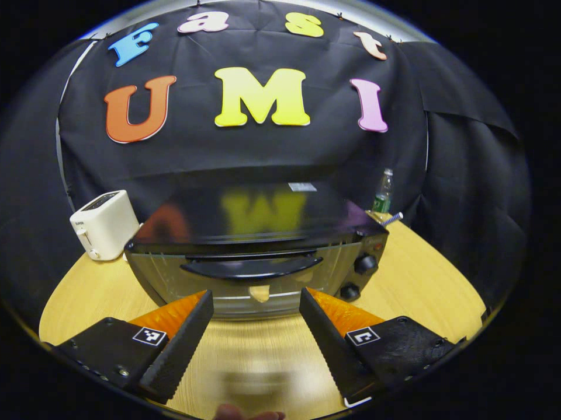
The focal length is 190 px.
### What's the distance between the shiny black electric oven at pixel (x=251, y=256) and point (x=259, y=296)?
3.6 inches

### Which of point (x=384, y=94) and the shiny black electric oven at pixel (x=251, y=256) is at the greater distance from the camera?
point (x=384, y=94)

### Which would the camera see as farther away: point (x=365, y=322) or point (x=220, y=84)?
point (x=220, y=84)

